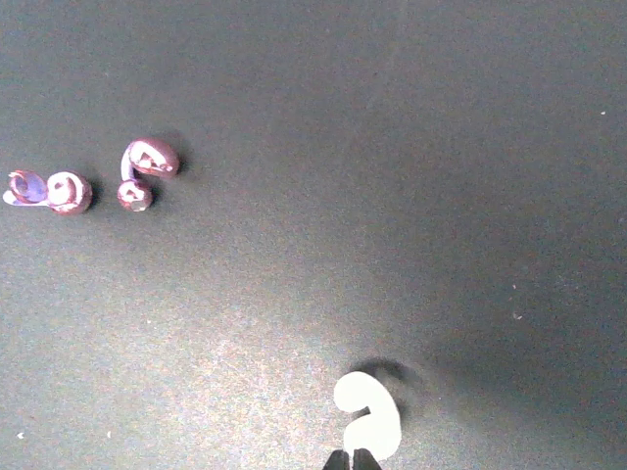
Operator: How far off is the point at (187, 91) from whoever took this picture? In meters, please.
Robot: I'd estimate 0.174 m.
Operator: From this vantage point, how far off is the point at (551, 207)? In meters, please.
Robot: Depth: 0.135 m.
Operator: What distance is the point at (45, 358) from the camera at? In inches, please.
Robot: 7.1 in.
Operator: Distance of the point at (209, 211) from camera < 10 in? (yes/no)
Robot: Yes.
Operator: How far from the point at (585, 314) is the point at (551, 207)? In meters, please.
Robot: Estimated: 0.036 m.
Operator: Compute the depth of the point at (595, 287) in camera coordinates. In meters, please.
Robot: 0.130 m.
